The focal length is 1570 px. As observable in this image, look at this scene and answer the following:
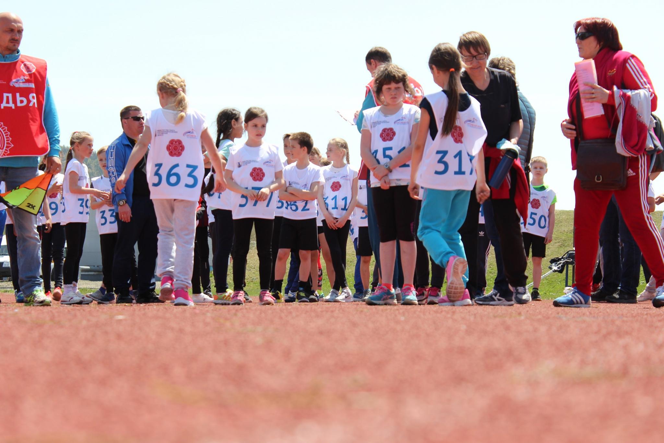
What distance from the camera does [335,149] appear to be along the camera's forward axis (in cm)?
2106

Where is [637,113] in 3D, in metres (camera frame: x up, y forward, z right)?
(0.80, 11.66, 2.27)

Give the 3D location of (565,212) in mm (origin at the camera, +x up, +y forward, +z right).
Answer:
(325, 58187, 8674)

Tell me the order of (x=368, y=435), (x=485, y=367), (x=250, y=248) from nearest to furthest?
(x=368, y=435), (x=485, y=367), (x=250, y=248)

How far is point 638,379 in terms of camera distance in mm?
5027

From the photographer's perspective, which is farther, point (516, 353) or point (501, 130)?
point (501, 130)

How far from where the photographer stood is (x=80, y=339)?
6891mm

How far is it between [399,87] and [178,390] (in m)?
9.07

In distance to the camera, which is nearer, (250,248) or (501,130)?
(501,130)

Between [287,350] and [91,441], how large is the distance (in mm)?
2556

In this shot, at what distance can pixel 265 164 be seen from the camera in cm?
1530

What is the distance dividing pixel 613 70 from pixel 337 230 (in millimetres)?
8452

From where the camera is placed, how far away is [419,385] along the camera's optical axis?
186 inches

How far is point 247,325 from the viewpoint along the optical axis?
318 inches

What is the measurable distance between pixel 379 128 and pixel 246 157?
7.16 ft

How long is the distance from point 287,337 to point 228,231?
921 cm

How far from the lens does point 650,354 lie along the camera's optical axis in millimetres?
6129

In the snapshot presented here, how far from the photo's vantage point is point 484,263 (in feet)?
58.0

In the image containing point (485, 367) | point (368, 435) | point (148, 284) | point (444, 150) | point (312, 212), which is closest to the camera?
point (368, 435)

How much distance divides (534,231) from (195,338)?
14540 millimetres

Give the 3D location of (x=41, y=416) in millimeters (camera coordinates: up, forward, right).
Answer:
(-500, 4027, -747)

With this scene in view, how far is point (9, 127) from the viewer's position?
13.1 meters
